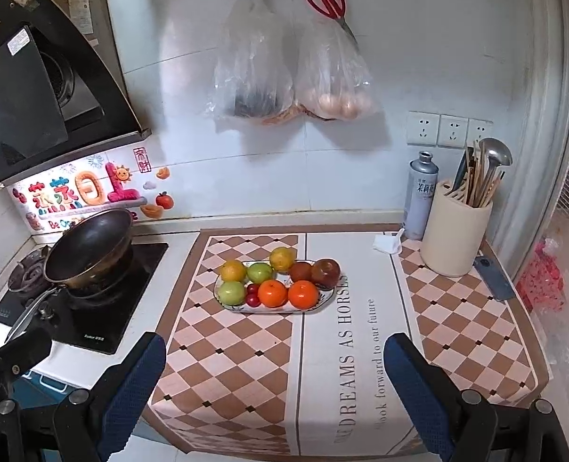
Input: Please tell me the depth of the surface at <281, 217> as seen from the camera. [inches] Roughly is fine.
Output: 34
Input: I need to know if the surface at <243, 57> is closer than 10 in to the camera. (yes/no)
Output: No.
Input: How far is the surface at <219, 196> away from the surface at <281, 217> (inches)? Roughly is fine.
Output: 8
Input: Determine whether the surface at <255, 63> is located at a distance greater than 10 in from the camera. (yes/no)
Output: Yes.
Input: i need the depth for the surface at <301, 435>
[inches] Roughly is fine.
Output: 18
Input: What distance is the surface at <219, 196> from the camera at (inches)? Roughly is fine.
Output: 33
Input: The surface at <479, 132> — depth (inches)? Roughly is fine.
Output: 25
